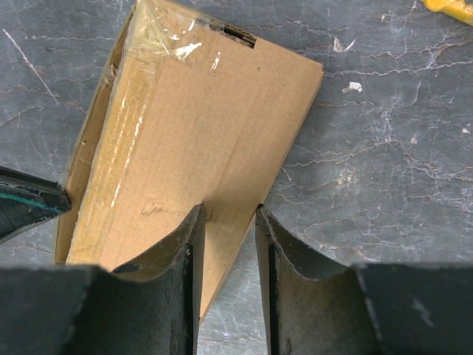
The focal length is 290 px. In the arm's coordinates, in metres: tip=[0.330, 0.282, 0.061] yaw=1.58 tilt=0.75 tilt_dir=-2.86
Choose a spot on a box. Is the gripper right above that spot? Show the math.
Box: pixel (199, 109)
Spot straight below the gripper: (231, 213)
Error right in the picture ~ -0.013 m
Error up in the picture ~ 0.052 m
Picture right, in the arm's axes = (cos(yaw), sin(yaw)) = (cos(1.58), sin(1.58)) = (-0.009, 1.000)
Picture up, in the arm's axes = (-sin(yaw), cos(yaw)) = (-1.000, -0.009)
Move = error right * picture right + error up * picture up = -0.013 * (-0.009, 1.000) + 0.052 * (-1.000, -0.009) = (-0.052, -0.013) m
Target = tip + move = (0.330, 0.282) + (-0.052, -0.013) = (0.278, 0.269) m
Length of the move = sqrt((-0.052)**2 + (-0.013)**2) = 0.054 m
Lined up (within 0.02 m)? 0.054 >= 0.02, so no
